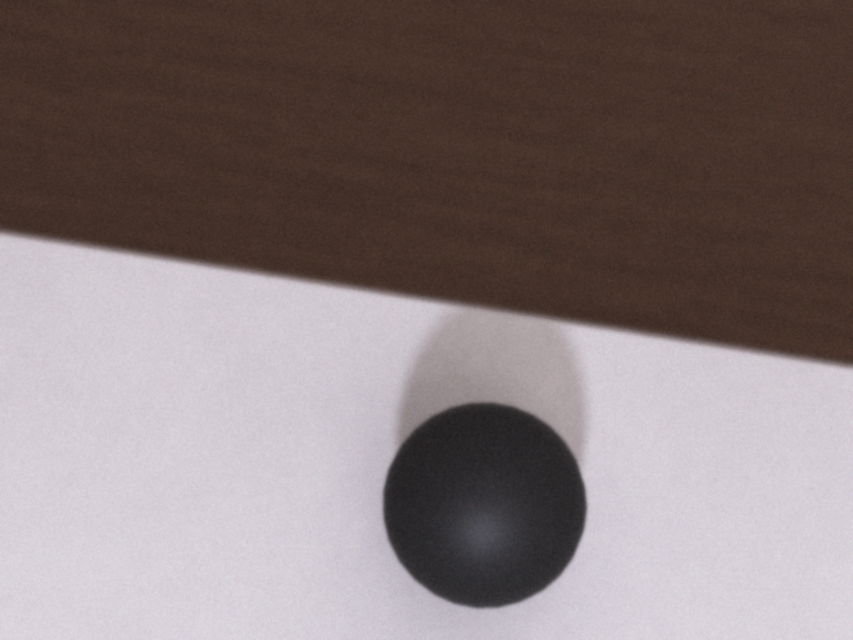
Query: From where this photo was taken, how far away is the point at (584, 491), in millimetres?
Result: 239 mm
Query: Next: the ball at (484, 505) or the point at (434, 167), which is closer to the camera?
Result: the ball at (484, 505)
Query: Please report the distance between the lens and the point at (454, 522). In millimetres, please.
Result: 225 mm
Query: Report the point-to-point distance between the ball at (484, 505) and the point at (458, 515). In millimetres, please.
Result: 5 mm
